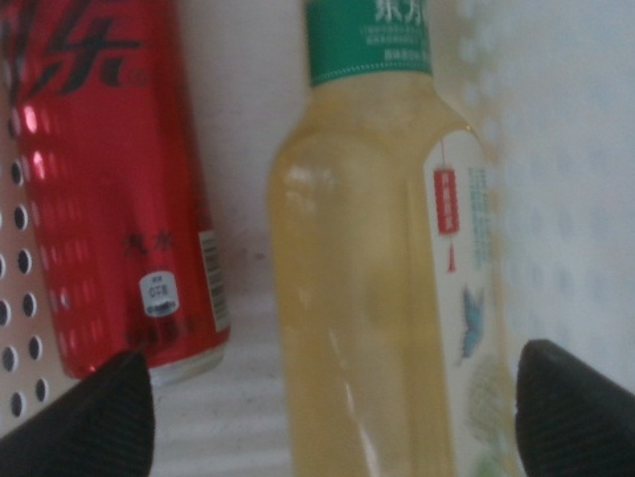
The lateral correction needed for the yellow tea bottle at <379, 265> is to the right.
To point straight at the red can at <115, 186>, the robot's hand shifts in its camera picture up.
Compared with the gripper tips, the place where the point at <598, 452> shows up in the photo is lower.
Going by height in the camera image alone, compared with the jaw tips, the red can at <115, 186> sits higher.
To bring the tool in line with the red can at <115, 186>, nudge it left.
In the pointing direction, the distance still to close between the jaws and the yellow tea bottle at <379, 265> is 5 centimeters.
